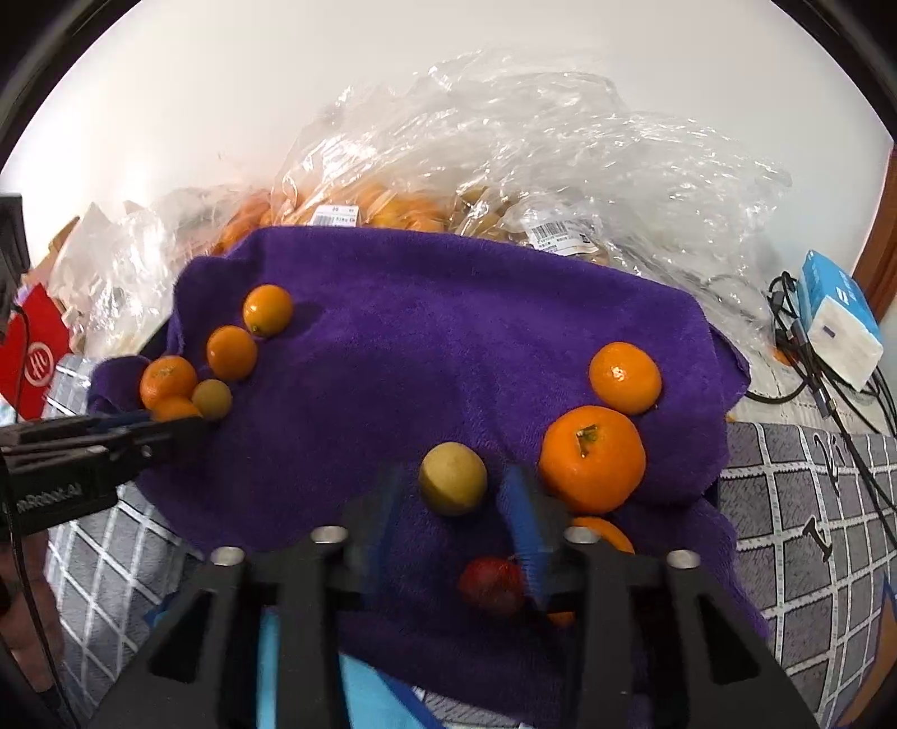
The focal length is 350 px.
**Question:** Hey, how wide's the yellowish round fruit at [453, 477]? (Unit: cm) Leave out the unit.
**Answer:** 2.5

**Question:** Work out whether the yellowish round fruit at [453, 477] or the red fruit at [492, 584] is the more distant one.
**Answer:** yellowish round fruit

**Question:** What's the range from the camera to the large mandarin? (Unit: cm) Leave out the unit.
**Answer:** 10.9

